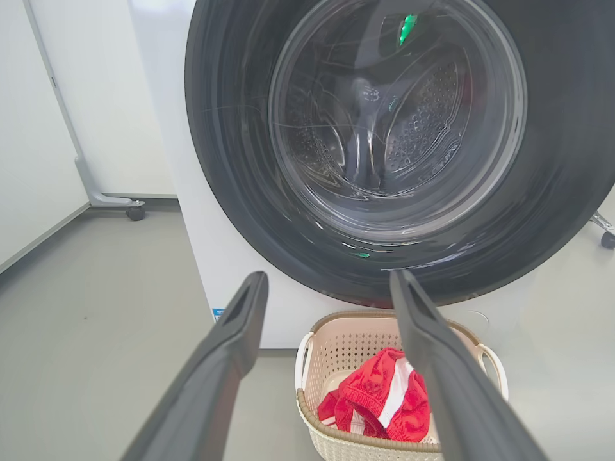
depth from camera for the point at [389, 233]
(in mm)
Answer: I'd say 457 millimeters.
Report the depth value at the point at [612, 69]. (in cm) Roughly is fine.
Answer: Around 26 centimeters.
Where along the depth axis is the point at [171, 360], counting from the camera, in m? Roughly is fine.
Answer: Maybe 0.56 meters.
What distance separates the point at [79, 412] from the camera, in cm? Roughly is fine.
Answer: Estimated at 46 centimeters.
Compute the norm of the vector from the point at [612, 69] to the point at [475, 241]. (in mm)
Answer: I'd say 216 millimeters.
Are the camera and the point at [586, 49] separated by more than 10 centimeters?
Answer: Yes.
